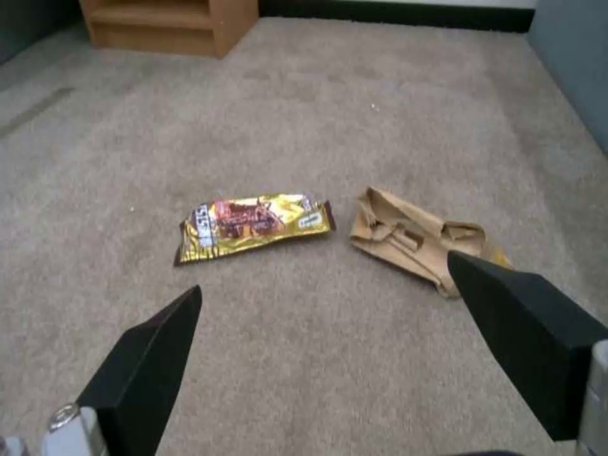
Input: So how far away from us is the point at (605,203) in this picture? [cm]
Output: Roughly 43.5 cm
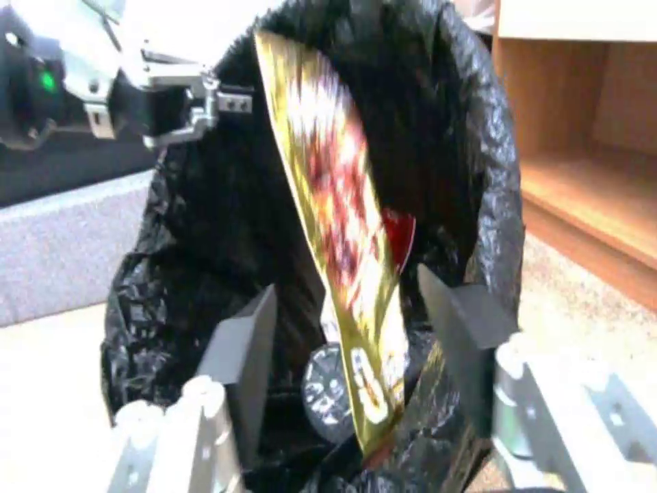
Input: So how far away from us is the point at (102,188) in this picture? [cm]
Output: Roughly 59.5 cm
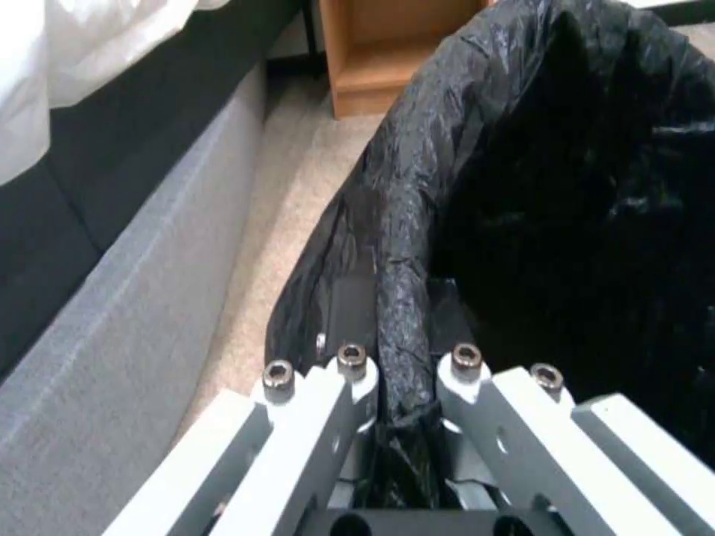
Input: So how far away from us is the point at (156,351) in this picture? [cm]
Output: Roughly 41.1 cm
